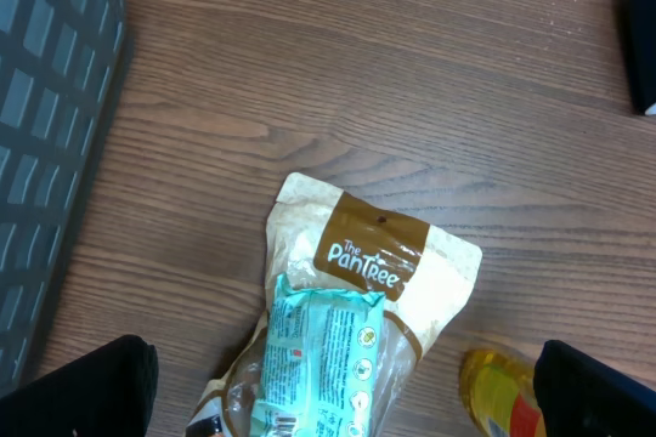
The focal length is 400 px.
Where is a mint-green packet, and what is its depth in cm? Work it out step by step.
Pixel: (315, 396)
Edges: (265, 355), (375, 367)
Apparent size = √((375 - 265)² + (367 - 355)²) = 111 px
Real size ≈ 6.9 cm
Distance from the camera = focal length · real size / apparent size = 400 · 6.9 / 111 = 24.9 cm
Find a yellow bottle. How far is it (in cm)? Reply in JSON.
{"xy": [496, 378], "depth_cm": 26.4}
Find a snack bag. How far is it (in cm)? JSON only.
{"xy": [346, 247], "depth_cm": 27.1}
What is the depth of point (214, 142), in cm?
30.5
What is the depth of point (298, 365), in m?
0.245
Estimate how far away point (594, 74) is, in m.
0.330
